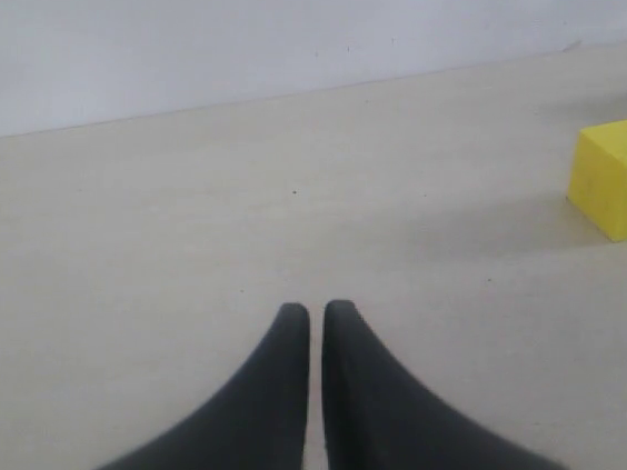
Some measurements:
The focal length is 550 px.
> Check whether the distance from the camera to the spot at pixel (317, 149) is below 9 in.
No
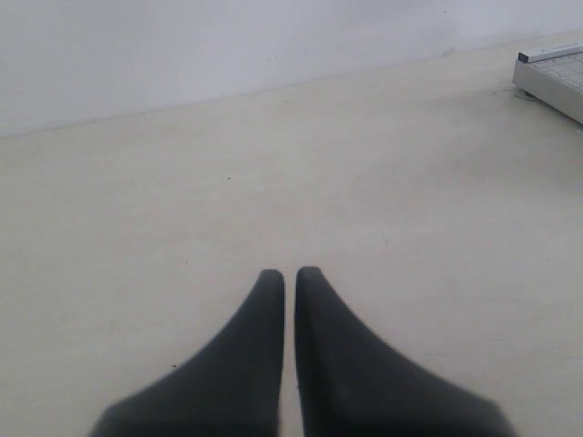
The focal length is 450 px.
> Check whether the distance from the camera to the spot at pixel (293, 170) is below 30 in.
Yes
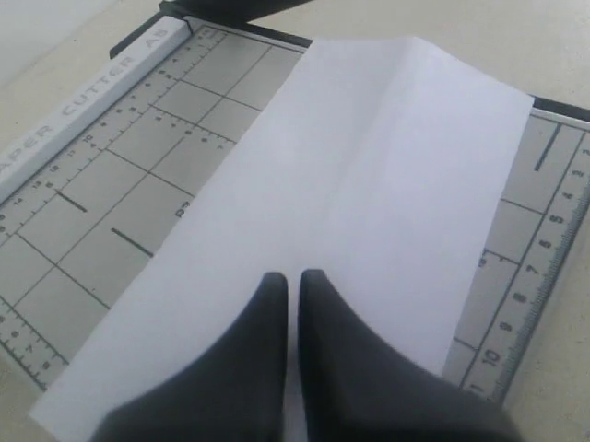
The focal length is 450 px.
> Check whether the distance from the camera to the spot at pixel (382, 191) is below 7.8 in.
Yes
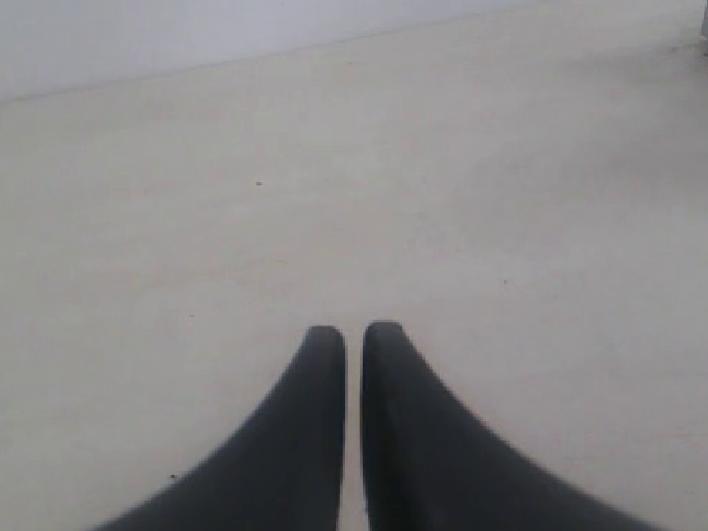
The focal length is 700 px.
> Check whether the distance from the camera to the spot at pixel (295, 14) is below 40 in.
Yes
